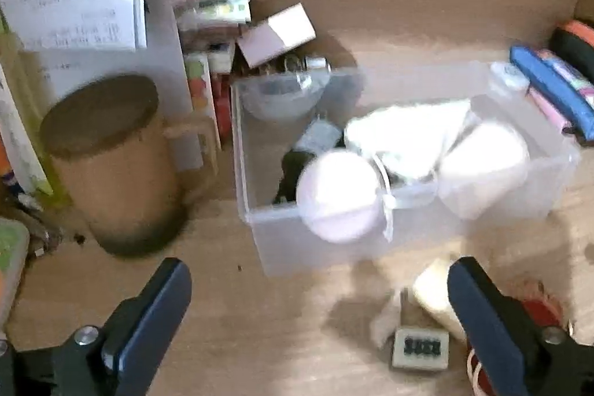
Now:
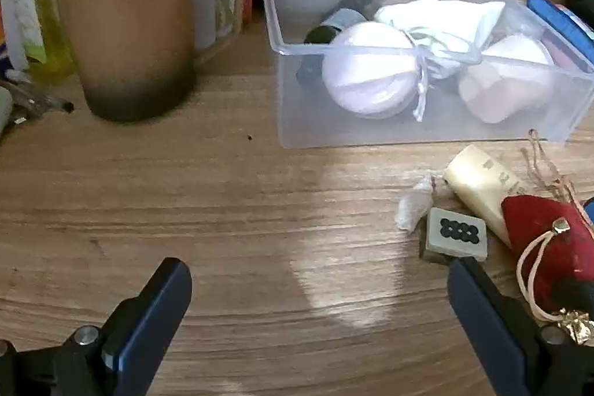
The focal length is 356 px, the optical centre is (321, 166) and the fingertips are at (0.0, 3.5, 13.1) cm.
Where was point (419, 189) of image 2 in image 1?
[388, 308]
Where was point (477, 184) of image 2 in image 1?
[440, 299]
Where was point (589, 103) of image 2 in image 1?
[570, 172]
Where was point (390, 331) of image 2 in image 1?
out of view
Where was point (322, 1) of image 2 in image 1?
[297, 110]
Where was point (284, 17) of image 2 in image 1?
[264, 128]
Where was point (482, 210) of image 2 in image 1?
[445, 321]
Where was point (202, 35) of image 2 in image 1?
[187, 165]
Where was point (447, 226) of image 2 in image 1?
[411, 345]
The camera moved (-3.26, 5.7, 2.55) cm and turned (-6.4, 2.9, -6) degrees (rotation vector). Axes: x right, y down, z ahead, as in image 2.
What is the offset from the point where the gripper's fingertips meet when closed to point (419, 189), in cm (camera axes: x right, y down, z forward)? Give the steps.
Same point in image 1: (388, 308)
Lens distortion: too large to triangulate
Depth ≈ 19.7 cm
Right of the camera ≈ 5.6 cm
Down from the camera ≈ 1.3 cm
From the fingertips = (right, down, depth) - fingertips = (5.6, 1.3, 19.7) - (0.0, 3.5, 13.1) = (5.6, -2.2, 6.6) cm
Between the fingers? no
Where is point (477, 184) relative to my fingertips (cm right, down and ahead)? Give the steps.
Same point in image 1: (440, 299)
Lens distortion: too large to triangulate
Depth ≈ 19.1 cm
Right of the camera ≈ 9.0 cm
Down from the camera ≈ 1.0 cm
From the fingertips = (right, down, depth) - fingertips = (9.0, 1.0, 19.1) - (0.0, 3.5, 13.1) = (9.0, -2.5, 6.0) cm
Between the fingers? no
